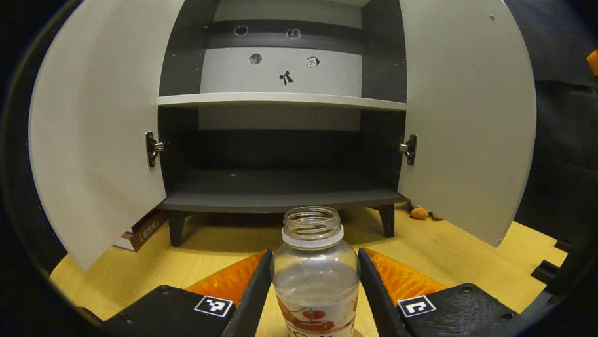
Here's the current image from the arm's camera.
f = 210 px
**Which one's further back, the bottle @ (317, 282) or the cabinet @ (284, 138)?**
The cabinet.

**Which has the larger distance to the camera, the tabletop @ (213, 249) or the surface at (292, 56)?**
The surface at (292, 56).

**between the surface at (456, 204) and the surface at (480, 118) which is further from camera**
The surface at (456, 204).

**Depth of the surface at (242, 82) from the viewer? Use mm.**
Approx. 491 mm.

